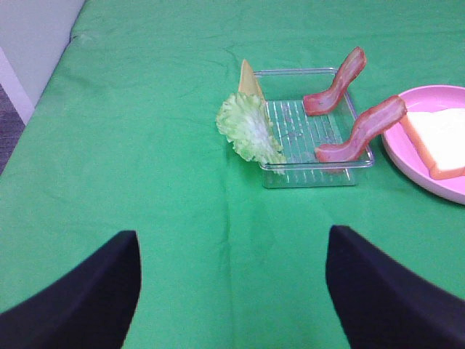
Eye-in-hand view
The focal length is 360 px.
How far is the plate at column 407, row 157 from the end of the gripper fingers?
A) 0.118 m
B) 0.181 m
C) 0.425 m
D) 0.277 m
C) 0.425 m
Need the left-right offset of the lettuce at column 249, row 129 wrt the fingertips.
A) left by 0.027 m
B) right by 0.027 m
B) right by 0.027 m
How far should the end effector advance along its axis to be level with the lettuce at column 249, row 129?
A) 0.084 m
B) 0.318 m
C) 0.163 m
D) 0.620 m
B) 0.318 m
